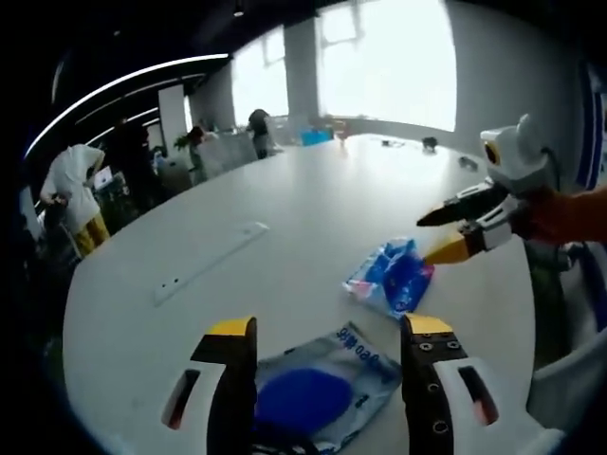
Prompt: what depth is the spot at pixel (182,168) at
[cm]
Response: roughly 217cm

Prompt: Does the spot at pixel (172,123) or the spot at pixel (404,251) sit farther from the camera?
Response: the spot at pixel (172,123)

Prompt: Estimate, in the real 3D scene, the distance from the spot at pixel (404,251) to the spot at pixel (379,301). [cm]
Response: roughly 10cm

Prompt: Which one is deeper in the image, the spot at pixel (168,301) or the spot at pixel (274,98)?
Response: the spot at pixel (274,98)

Prompt: Kindly provide the distance between the spot at pixel (182,168) and the spot at pixel (222,79). [cm]
Response: roughly 278cm

Prompt: Estimate, in the real 3D scene, the distance from the spot at pixel (168,301) to the spot at pixel (274,98). [cm]
Response: roughly 344cm

Prompt: Can you tell if the spot at pixel (379,301) is closer to the camera than the spot at pixel (222,79)? Answer yes or no.
Response: yes

